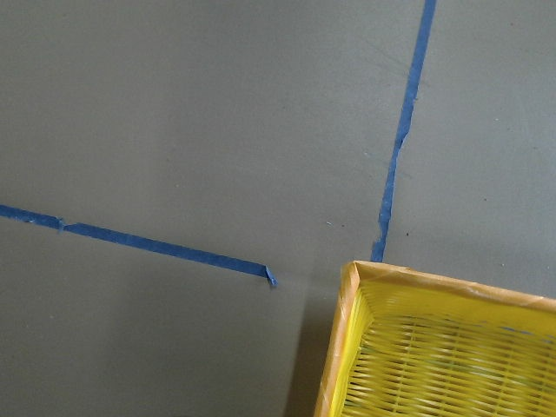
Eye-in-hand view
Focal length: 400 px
the spot at pixel (125, 303) z-depth	34.2 cm
spatial distance the spot at pixel (125, 303) to the spot at pixel (432, 113)	31.5 cm
the spot at pixel (380, 134) depth estimate	35.7 cm
the spot at pixel (432, 113) depth	35.9 cm
dist the spot at pixel (450, 320) to the spot at pixel (529, 69)	23.7 cm
the spot at pixel (62, 83)–the spot at pixel (300, 90) distance	21.7 cm
the spot at pixel (62, 83) z distance from camera	36.6 cm
